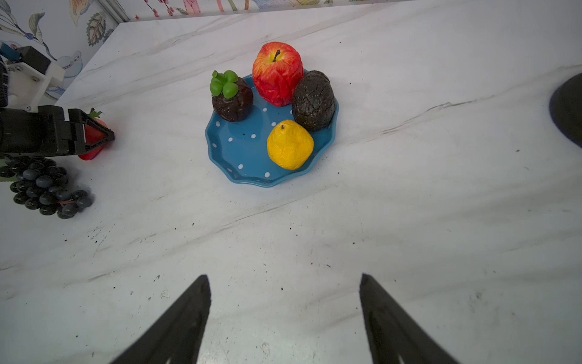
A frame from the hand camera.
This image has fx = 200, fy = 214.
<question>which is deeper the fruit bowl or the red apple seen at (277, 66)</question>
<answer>the fruit bowl</answer>
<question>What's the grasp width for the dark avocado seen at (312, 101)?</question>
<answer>~5.2 centimetres</answer>
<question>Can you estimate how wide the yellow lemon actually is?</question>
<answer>~5.2 centimetres</answer>
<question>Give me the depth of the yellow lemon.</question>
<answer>~23.0 centimetres</answer>
